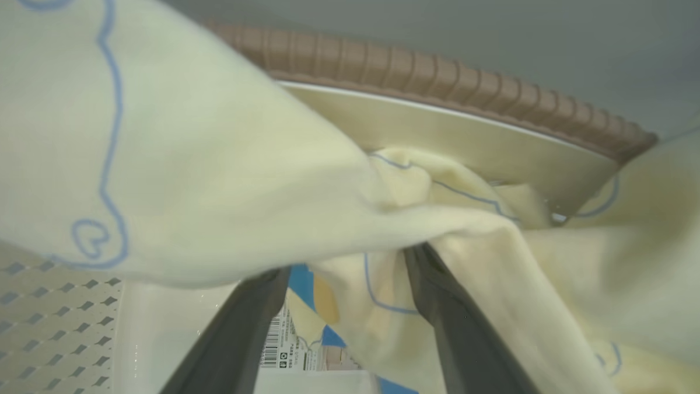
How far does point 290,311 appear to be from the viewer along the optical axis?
0.649 feet

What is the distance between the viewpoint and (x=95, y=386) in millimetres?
176

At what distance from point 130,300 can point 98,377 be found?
53mm

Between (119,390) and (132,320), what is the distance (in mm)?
47

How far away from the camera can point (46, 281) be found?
0.476ft

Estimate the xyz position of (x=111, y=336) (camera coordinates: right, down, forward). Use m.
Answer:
(-0.157, 0.092, 0.182)

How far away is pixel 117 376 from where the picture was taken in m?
0.18

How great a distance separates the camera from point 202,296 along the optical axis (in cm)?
18.8

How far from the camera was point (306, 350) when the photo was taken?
200mm

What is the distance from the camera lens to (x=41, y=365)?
0.15 metres

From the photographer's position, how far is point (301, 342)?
7.85 inches

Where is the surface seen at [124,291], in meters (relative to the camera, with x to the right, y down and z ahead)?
(-0.149, 0.063, 0.185)

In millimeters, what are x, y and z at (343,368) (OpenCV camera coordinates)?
(-4, 122, 203)

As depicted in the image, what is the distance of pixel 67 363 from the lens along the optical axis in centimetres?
16.4
